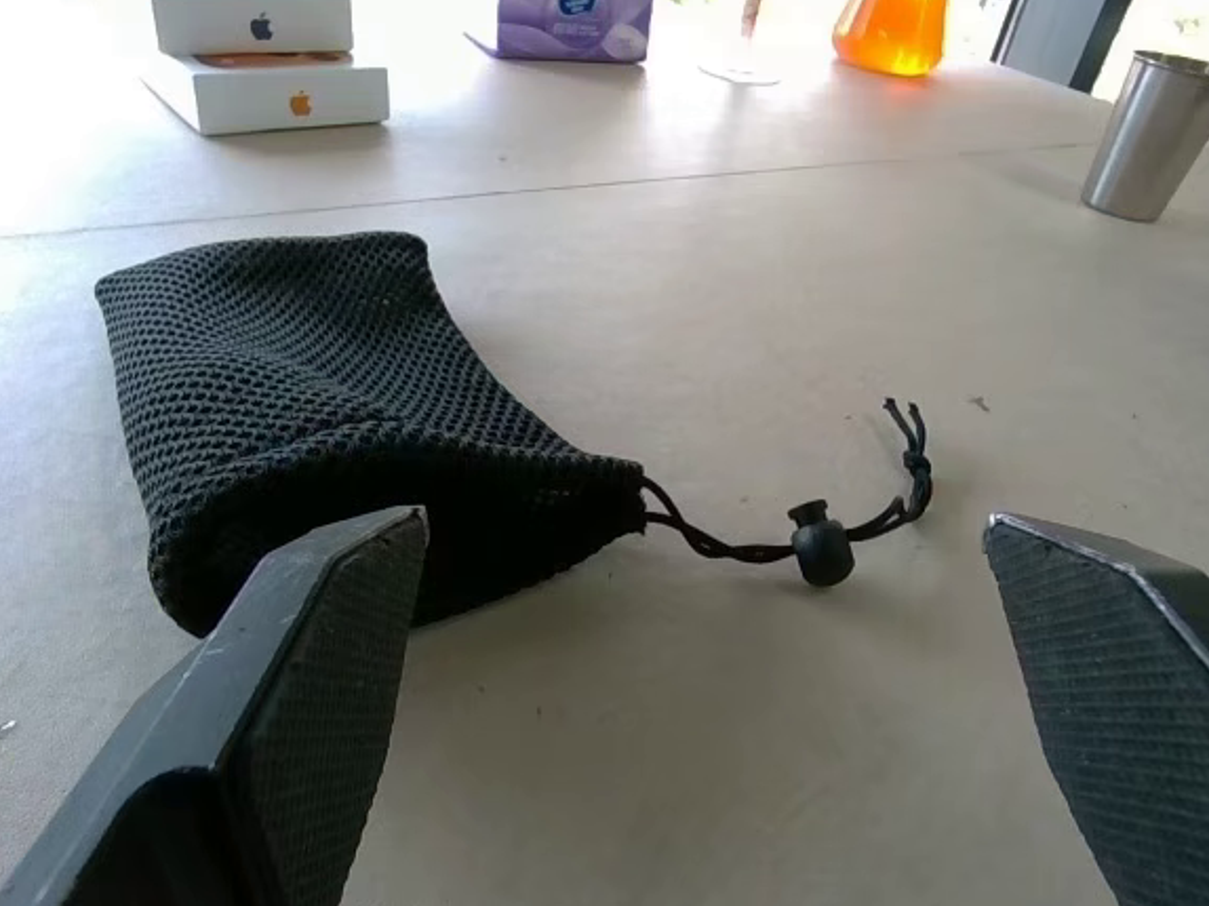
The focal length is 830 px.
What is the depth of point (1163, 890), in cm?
7.0
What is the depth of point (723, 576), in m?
0.196
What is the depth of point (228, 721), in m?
0.060
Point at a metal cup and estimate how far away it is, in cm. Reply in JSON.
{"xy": [1176, 97], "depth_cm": 42.7}
